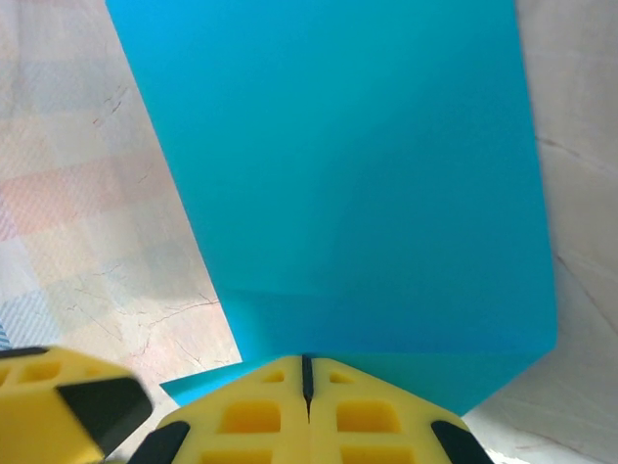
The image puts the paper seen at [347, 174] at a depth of 86 mm.
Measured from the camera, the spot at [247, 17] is 87 mm away.
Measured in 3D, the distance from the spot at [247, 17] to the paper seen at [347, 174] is 43 mm.
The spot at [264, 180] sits 103 mm from the camera.
